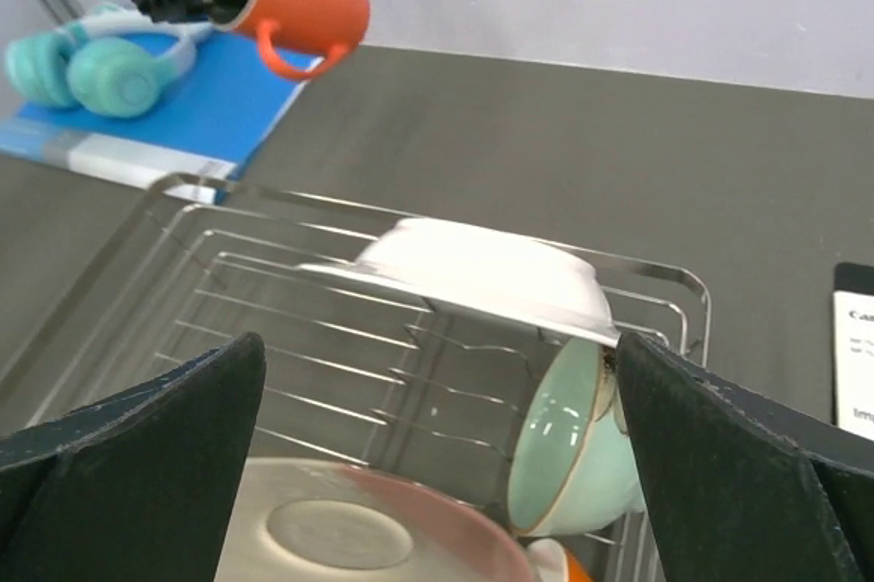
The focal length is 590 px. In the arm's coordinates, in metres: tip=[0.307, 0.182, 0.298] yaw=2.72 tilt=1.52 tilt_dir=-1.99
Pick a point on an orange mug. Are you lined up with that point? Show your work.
Orange mug: pixel (306, 6)
Where the gripper would land if it went straight down: (489, 534)
Offset right in the picture ≈ -0.107 m
Offset up in the picture ≈ 0.320 m
Picture right, in the arm's axes = (cos(yaw), sin(yaw)) = (cos(2.72), sin(2.72)) = (-0.912, 0.409)
Picture up, in the arm's axes = (-sin(yaw), cos(yaw)) = (-0.409, -0.912)
Move = offset right · picture right + offset up · picture up = -0.107 · (-0.912, 0.409) + 0.320 · (-0.409, -0.912) = (-0.033, -0.336) m
New position = tip + move = (0.307, 0.182) + (-0.033, -0.336) = (0.274, -0.154) m
Distance to move = √((-0.033)² + (-0.336)²) = 0.338 m
Lined up (within 0.02 m)? 0.338 ≥ 0.02, so no
